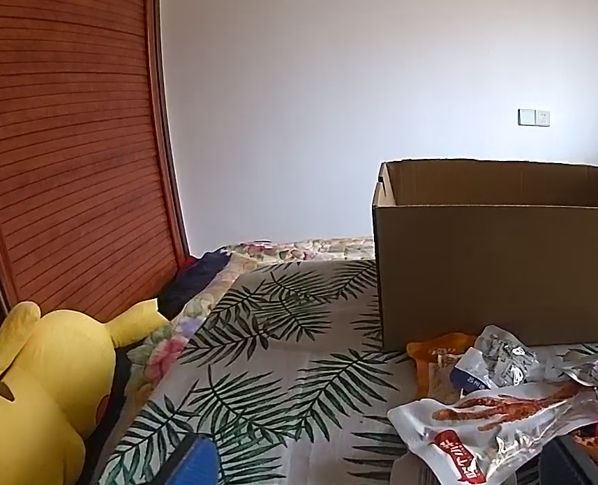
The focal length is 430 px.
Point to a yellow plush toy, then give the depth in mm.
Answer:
[28,416], 457 mm

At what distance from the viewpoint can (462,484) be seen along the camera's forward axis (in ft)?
0.542

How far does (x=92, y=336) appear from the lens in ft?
1.990

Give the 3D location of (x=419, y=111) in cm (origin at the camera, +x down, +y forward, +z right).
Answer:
(-67.2, 201.8, 57.0)

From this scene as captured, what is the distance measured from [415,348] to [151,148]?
1106 mm

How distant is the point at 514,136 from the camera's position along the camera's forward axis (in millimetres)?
1946

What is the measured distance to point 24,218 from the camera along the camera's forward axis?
2.355 feet

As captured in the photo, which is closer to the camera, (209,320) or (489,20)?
(209,320)

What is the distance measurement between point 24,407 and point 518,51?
230.0 cm

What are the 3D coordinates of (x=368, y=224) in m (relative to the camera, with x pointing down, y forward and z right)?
(-0.096, 2.250, 0.364)

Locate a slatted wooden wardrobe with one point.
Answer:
[35, 102]

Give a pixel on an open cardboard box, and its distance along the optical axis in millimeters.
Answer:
(545, 270), 285 millimeters

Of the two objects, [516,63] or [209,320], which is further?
[516,63]

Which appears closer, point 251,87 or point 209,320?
point 209,320

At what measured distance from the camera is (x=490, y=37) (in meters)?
1.820

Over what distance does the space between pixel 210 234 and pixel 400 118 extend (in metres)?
1.212

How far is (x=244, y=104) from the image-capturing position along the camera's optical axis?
2.174 metres

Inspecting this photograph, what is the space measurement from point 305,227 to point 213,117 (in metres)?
0.791

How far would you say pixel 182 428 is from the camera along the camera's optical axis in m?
0.282

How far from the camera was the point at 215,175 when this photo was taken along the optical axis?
232.4 cm
